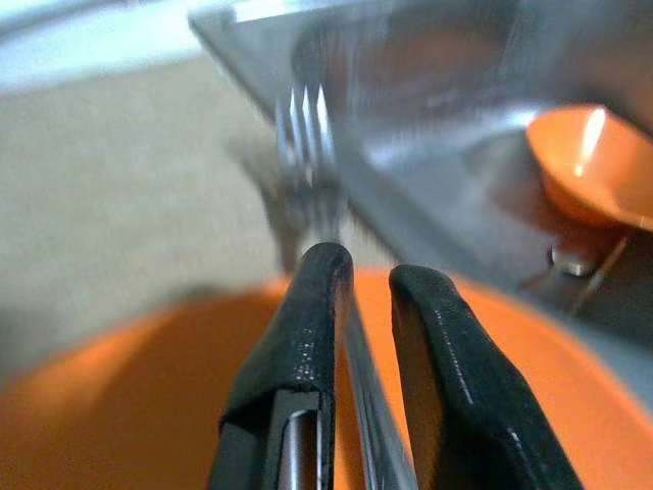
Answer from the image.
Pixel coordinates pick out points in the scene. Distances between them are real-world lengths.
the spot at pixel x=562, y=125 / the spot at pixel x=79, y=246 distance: 51 cm
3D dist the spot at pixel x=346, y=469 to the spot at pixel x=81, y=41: 33 cm
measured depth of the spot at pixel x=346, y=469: 11 cm
